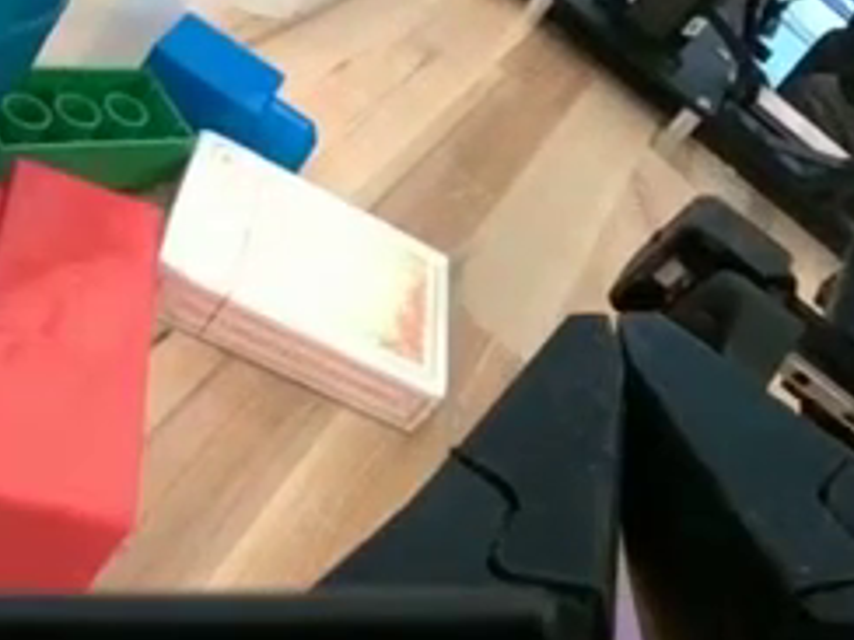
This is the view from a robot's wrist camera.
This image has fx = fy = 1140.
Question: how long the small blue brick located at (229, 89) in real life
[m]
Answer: ~0.059 meters

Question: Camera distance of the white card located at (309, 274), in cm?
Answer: ~33.0 centimeters

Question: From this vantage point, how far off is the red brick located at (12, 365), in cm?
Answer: ~23.3 centimeters

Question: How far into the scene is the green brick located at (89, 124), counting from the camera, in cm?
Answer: ~31.4 centimeters

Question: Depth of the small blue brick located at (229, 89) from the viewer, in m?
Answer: ~0.356 meters

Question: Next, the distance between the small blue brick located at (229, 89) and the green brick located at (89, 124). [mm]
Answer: ~52 millimeters

